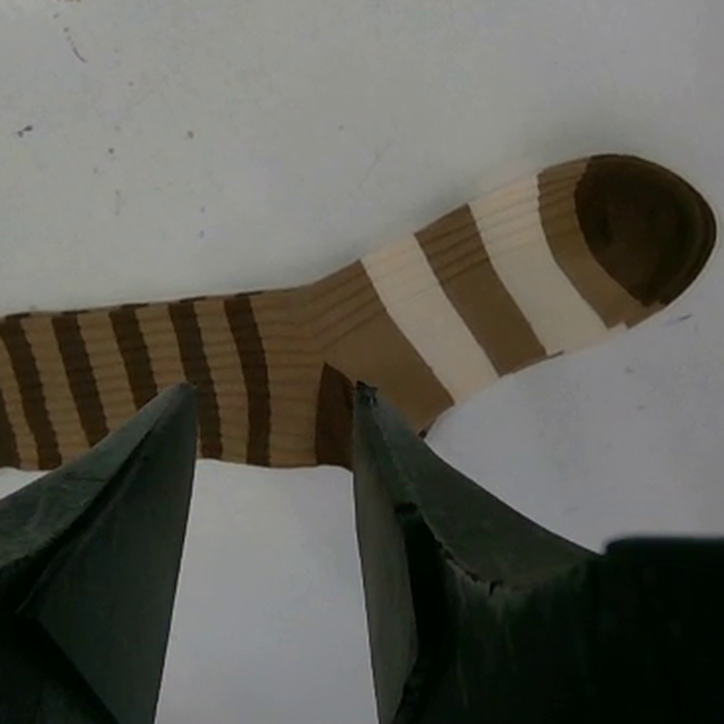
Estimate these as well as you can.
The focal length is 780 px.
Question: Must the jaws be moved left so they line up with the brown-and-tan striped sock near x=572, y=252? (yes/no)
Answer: no

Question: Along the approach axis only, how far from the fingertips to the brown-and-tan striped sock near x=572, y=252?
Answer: 4.9 inches

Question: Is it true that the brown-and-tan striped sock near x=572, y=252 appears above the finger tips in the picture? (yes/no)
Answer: yes

